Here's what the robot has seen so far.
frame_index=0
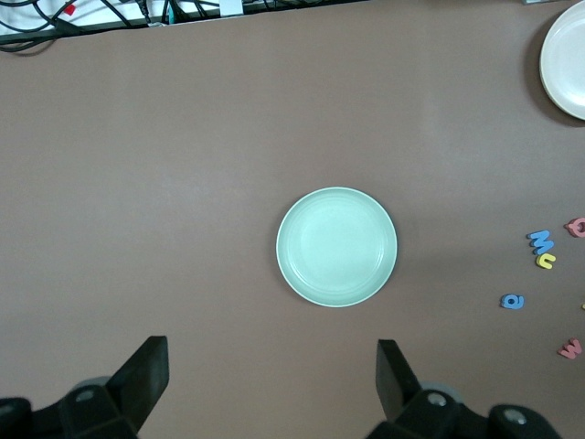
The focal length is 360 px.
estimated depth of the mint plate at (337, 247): 60.3 cm
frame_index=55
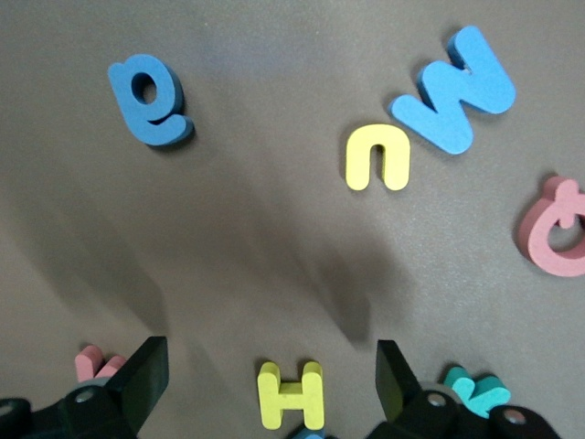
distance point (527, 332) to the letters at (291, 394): 10.8 cm
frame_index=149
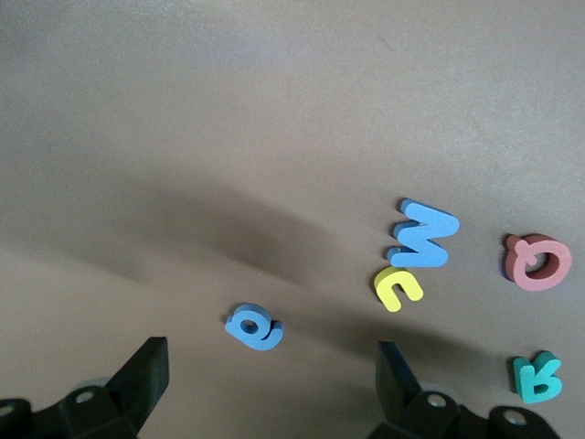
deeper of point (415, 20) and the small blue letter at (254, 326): The small blue letter at (254, 326)
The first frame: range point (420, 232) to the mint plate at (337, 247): 14.4 cm
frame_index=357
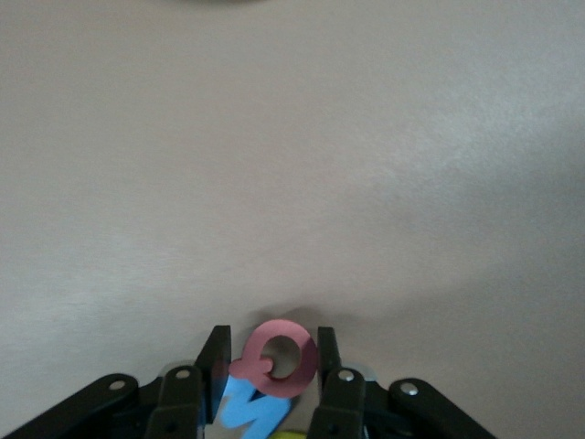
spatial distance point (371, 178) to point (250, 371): 10.5 cm
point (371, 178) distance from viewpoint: 17.5 cm
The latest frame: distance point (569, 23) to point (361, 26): 10.0 cm
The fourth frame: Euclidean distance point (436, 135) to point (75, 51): 19.6 cm
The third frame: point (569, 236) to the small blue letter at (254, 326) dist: 19.1 cm
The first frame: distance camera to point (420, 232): 60.7 cm
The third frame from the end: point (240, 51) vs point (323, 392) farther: Point (323, 392)
